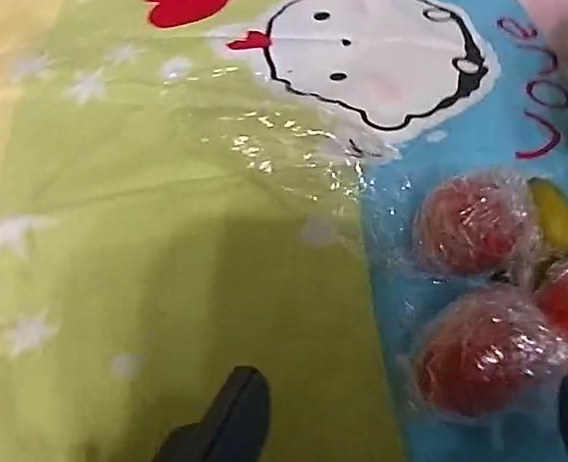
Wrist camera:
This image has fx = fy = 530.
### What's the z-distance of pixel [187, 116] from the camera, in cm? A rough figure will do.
18 centimeters

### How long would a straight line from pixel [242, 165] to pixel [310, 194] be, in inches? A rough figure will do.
1 inch

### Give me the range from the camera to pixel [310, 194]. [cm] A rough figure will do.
17 centimeters

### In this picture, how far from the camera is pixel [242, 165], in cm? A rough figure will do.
17 centimeters

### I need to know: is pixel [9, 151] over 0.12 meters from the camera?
yes

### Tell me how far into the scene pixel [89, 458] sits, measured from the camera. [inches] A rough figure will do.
5 inches

